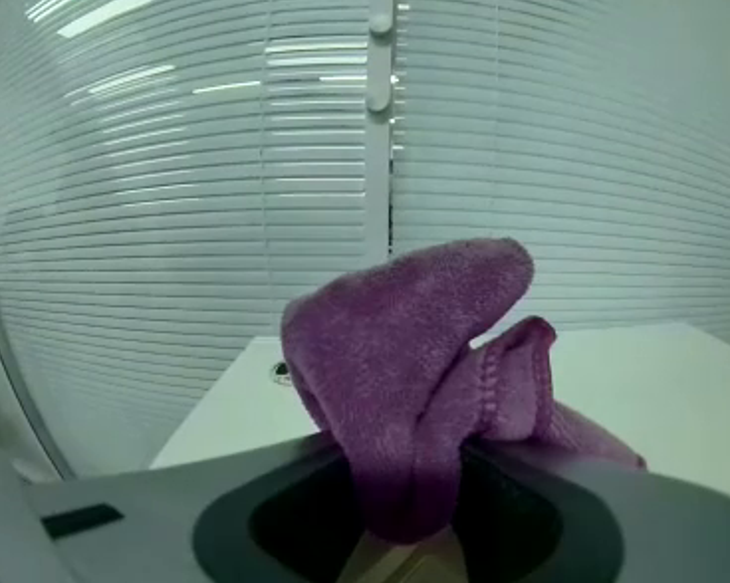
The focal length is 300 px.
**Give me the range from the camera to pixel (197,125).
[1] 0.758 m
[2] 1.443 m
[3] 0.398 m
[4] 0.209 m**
[3] 0.398 m

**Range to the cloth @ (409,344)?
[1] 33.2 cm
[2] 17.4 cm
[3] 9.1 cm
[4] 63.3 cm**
[3] 9.1 cm

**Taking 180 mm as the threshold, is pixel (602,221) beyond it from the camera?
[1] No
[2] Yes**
[2] Yes

